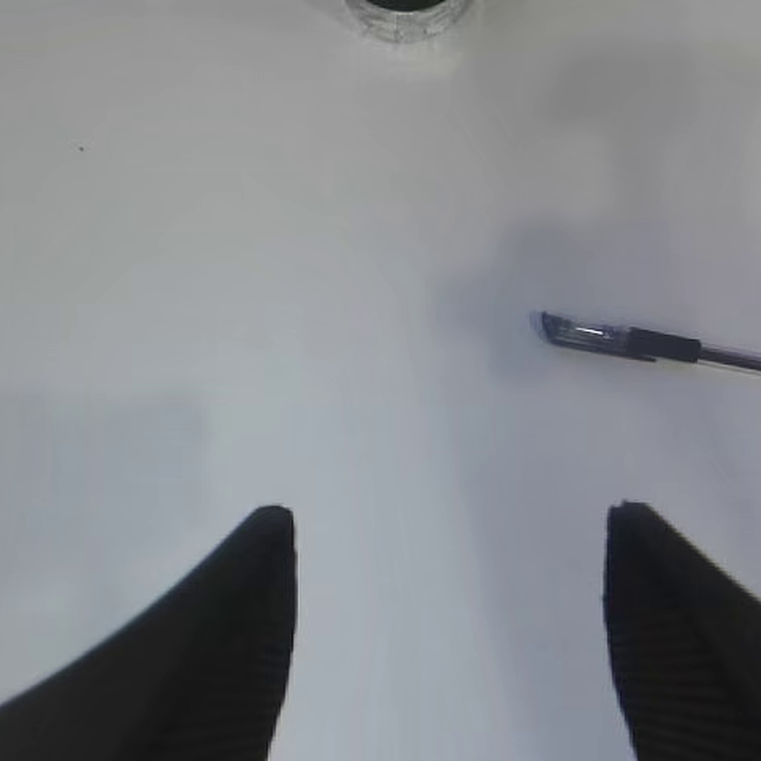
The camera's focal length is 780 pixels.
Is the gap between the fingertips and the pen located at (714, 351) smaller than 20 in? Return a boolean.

True

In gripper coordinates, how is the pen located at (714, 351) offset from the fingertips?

Right 4.5 in, down 1.8 in, forward 8.4 in

